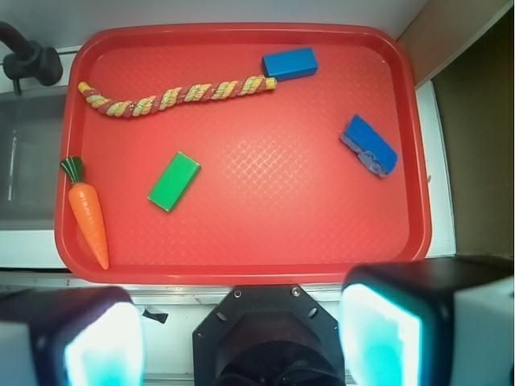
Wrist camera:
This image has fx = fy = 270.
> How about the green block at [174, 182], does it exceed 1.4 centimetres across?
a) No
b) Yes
b) Yes
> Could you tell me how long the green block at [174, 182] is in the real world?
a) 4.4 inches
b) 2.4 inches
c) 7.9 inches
b) 2.4 inches
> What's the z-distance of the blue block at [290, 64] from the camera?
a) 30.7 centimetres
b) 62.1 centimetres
a) 30.7 centimetres
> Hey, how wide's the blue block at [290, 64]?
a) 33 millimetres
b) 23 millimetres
a) 33 millimetres
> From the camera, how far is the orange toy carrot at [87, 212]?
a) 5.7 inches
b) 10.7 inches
b) 10.7 inches
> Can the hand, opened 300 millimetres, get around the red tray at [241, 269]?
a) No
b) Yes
a) No
